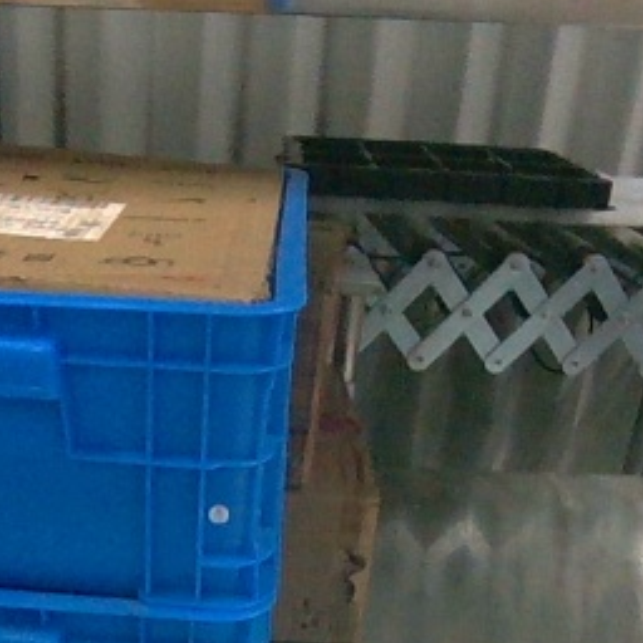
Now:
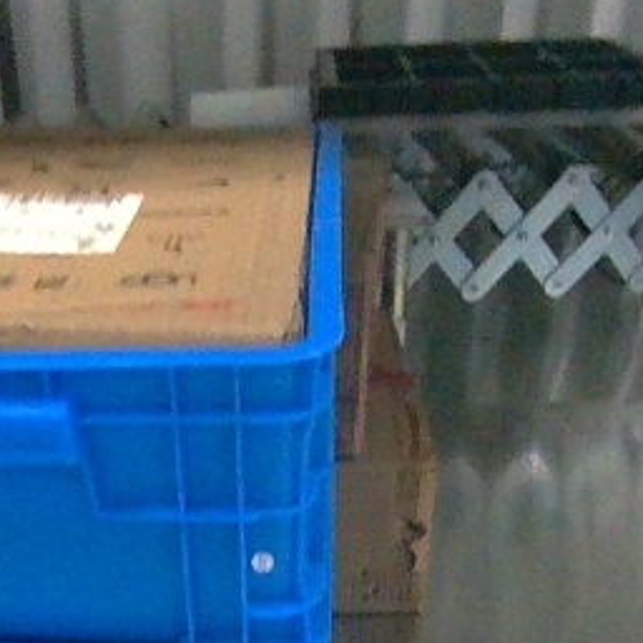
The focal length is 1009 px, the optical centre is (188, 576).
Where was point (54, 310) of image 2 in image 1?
[42, 273]
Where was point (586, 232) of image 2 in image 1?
[525, 315]
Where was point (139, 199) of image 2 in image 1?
[121, 207]
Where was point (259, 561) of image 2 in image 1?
[216, 512]
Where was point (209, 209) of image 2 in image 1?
[186, 219]
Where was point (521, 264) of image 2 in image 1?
[464, 340]
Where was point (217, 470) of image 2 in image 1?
[184, 419]
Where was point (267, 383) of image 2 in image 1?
[236, 337]
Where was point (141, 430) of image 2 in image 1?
[118, 375]
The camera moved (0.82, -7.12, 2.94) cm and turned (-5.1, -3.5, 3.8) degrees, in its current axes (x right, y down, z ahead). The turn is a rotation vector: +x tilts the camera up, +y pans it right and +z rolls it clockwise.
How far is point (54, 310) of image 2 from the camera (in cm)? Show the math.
In image 1: (42, 273)
Lens distortion: small
Corrected for the turn = (42, 273) rotated by (5.1, 3.5, -3.8) degrees = (78, 184)
Parallax in y = 184 − 310 = -126 px
Pixels from centre = 184 − 576 = -392 px
Depth = (focal length × move down − pixels from centre × move ahead) / parallax = (1009 × (-7.12) − (-392) × 2.94) / (-126) = (-7184.08 − (-1152.48)) / (-126) = -6031.6 / (-126) = 47.9 cm
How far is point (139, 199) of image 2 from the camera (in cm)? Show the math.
In image 1: (121, 207)
Lens distortion: small
Corrected for the turn = (121, 207) rotated by (5.1, 3.5, -3.8) degrees = (153, 106)
Parallax in y = 106 − 199 = -93 px
Pixels from centre = 106 − 576 = -470 px
Depth = (focal length × move down − pixels from centre × move ahead) / parallax = (1009 × (-7.12) − (-470) × 2.94) / (-93) = (-7184.08 − (-1381.8)) / (-93) = -5802.28 / (-93) = 62.4 cm
